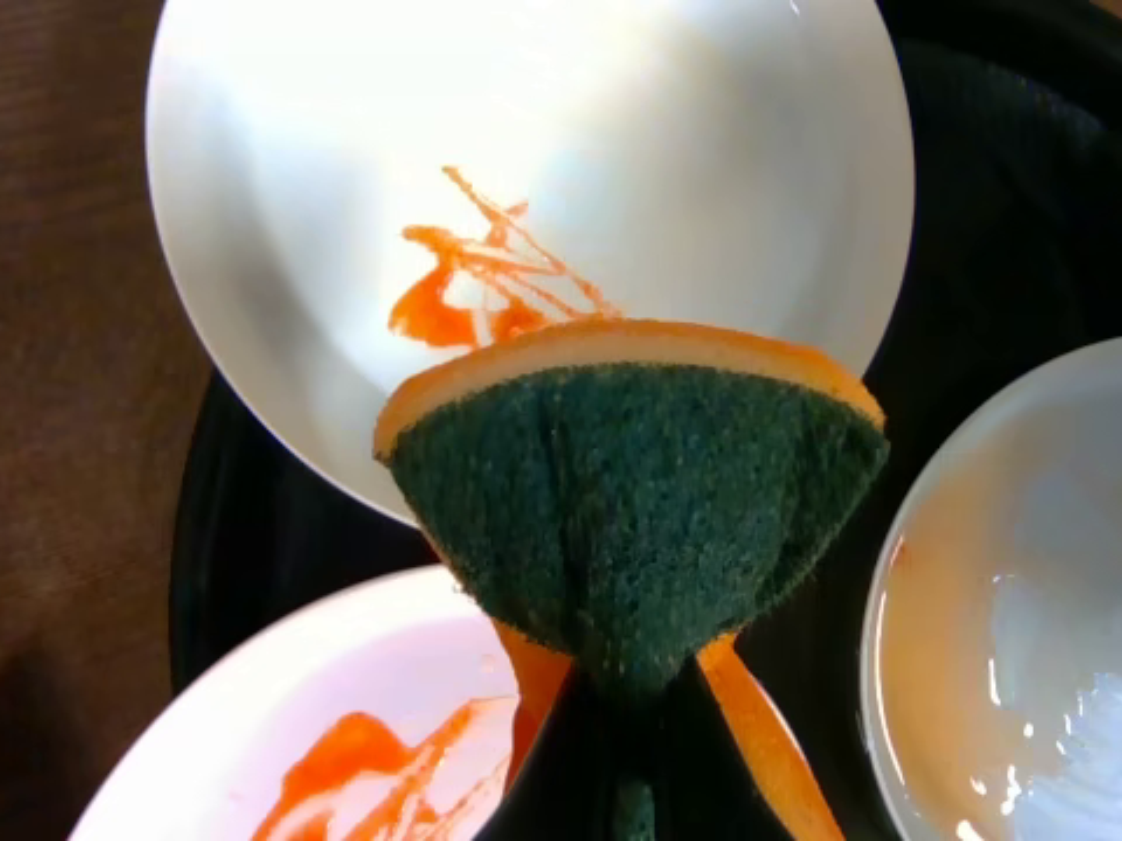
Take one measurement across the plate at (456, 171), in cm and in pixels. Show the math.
Actual size ≈ 18.7 cm
Edge pixels: (169, 260), (903, 260)
Size in pixels = 903 - 169 = 734 px
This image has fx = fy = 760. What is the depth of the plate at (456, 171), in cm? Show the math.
Distance from the camera = focal length * actual size / size in pixels = 760 * 18.7 / 734 = 19.4 cm
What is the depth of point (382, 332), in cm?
19.1
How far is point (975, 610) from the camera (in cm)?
22.4
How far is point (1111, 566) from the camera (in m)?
0.227
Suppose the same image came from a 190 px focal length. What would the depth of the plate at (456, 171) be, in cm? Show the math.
Distance from the camera = focal length * actual size / size in pixels = 190 * 18.7 / 734 = 4.8 cm
